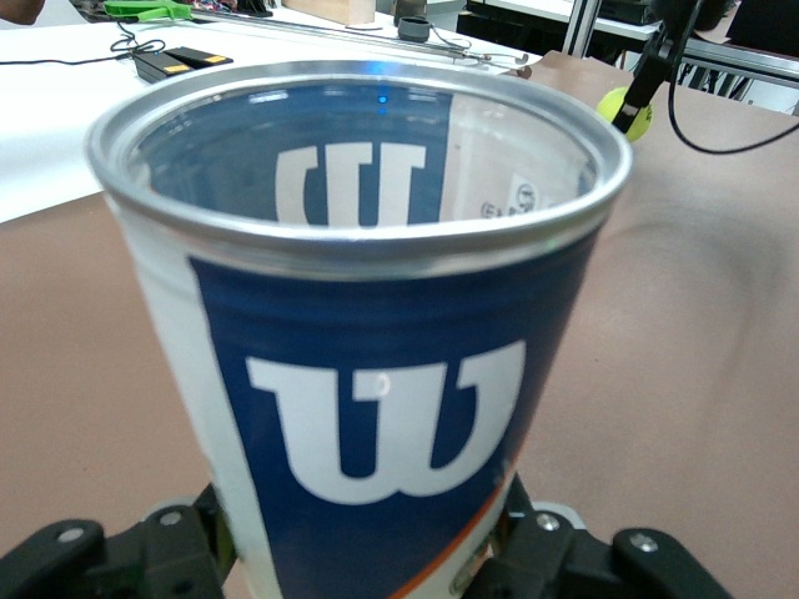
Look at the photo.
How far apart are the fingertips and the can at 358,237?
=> 5.1 in.
